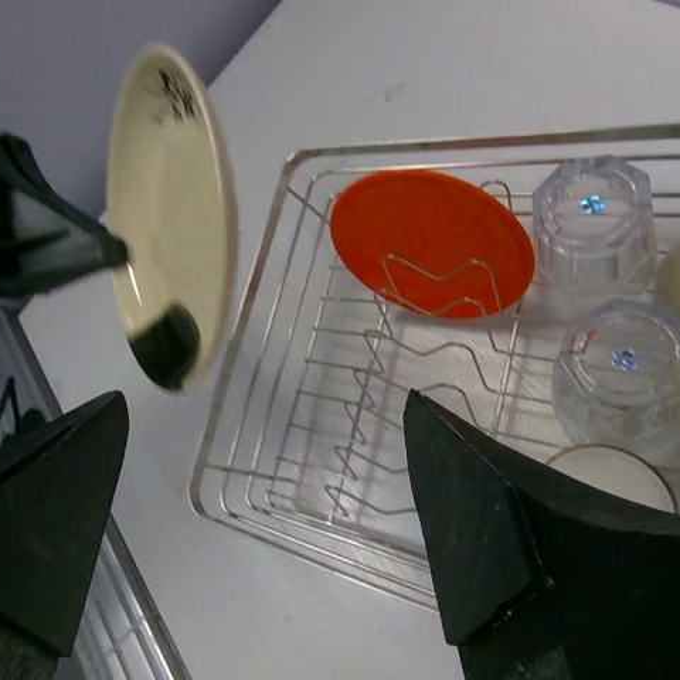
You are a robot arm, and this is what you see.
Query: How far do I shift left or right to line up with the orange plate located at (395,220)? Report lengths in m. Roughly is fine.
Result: 0.08 meters right
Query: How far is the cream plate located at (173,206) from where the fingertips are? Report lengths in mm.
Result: 161 millimeters
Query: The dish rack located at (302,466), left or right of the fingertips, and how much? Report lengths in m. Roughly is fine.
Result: 0.02 meters right
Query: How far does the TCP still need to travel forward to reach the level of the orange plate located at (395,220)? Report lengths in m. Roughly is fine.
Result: 0.24 meters
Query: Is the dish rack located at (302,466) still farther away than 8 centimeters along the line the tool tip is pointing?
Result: yep
